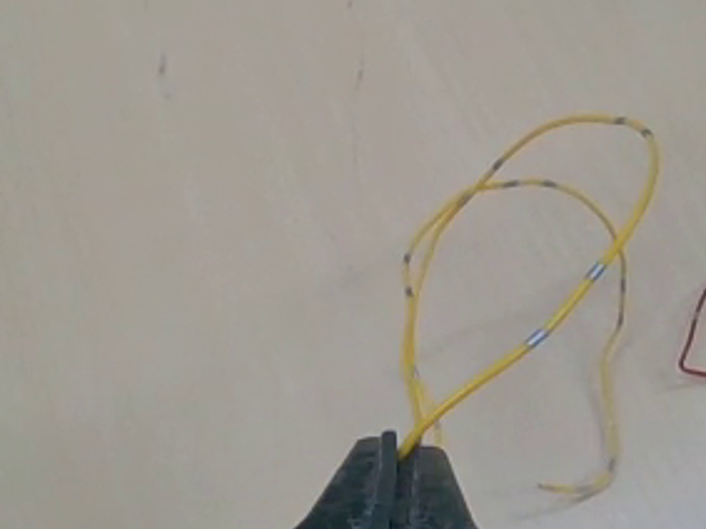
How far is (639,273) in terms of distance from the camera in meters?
0.310

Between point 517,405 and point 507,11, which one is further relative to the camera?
point 507,11

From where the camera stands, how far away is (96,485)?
1.083 ft

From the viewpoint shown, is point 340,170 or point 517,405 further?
point 340,170

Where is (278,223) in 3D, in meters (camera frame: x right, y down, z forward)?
(-0.026, -0.014, 0.352)

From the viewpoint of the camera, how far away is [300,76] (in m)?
0.374

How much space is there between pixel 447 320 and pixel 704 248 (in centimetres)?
8.6

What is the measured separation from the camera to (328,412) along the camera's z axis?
319 millimetres

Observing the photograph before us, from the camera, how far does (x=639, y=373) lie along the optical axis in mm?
297

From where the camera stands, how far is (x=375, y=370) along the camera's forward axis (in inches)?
12.61

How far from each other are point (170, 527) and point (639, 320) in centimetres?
16.5

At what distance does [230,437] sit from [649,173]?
165 millimetres

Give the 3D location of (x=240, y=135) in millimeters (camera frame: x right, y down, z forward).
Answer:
(-40, -46, 370)

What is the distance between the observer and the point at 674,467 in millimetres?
283

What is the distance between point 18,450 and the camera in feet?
1.124

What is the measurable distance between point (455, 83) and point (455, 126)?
0.68 inches

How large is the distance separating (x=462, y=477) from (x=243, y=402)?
7.9cm

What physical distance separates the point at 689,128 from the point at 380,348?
12.8 centimetres

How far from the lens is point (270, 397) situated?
1.069 feet

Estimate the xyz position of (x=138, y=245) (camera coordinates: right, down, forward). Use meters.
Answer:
(-0.077, -0.006, 0.363)
